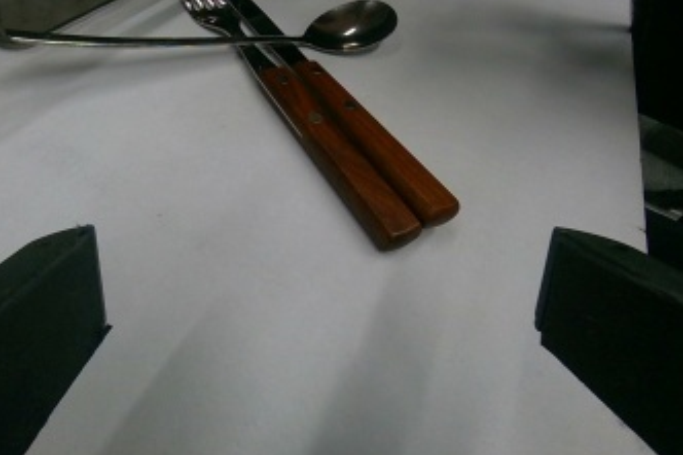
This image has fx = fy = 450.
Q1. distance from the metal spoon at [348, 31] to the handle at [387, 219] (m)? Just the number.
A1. 0.122

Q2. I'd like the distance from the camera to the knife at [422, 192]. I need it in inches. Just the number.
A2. 6.1

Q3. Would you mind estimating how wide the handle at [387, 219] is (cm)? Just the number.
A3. 1.4

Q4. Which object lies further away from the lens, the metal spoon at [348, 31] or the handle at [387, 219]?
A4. metal spoon

